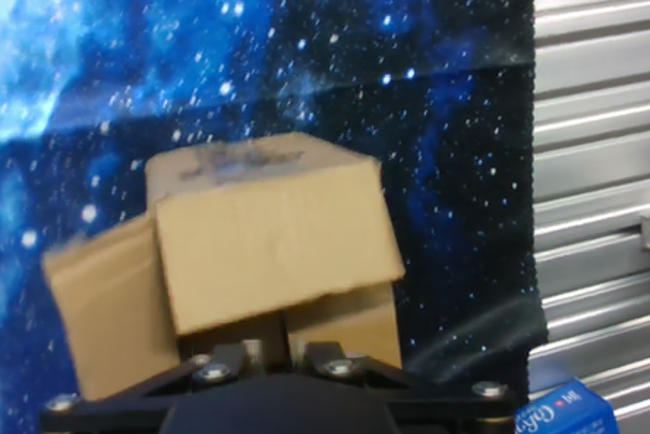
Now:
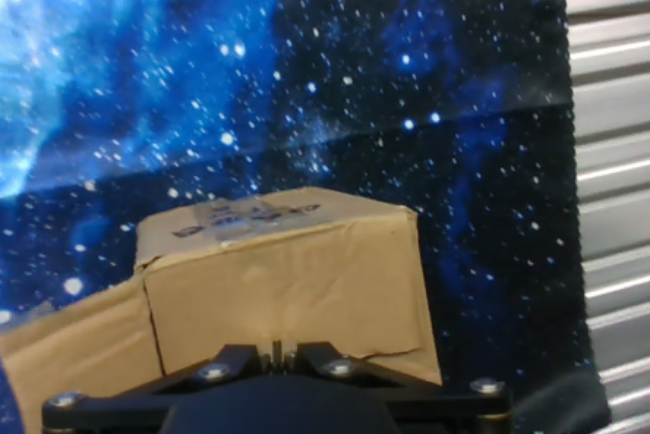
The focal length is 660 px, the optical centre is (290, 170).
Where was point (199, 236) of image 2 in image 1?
[200, 179]
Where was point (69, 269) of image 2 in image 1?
[86, 198]
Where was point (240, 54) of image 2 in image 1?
[239, 13]
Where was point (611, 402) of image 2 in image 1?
[550, 324]
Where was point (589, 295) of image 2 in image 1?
[537, 232]
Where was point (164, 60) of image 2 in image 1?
[172, 17]
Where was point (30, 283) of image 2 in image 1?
[52, 210]
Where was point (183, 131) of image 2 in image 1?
[188, 80]
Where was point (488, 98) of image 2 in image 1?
[458, 57]
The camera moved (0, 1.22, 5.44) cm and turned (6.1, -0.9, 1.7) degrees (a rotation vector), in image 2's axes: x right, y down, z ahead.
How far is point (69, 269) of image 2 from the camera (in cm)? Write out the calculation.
Match in image 1: (86, 198)
Lens distortion: small
Corrected for the turn = (86, 198) rotated by (-6.1, 0.9, -1.7) degrees = (97, 275)
Parallax in x = 97 - 69 = 28 px
Pixels from centre = 97 - 290 = -193 px
Depth = (focal length * move right - pixels from centre * move ahead) / parallax = (660 * 0 - (-193) * 5.44) / 28 = (0 - (-1049.92)) / 28 = 1049.92 / 28 = 37.5 cm
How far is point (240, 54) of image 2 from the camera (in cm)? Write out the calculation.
Match in image 1: (239, 13)
Lens distortion: small
Corrected for the turn = (239, 13) rotated by (-6.1, 0.9, -1.7) degrees = (247, 87)
Parallax in y = 87 - 54 = 33 px
Pixels from centre = 87 - 170 = -83 px
Depth = (focal length * move down - pixels from centre * move ahead) / parallax = (660 * 1.22 - (-83) * 5.44) / 33 = (805.2 - (-451.52)) / 33 = 1256.72 / 33 = 38.1 cm
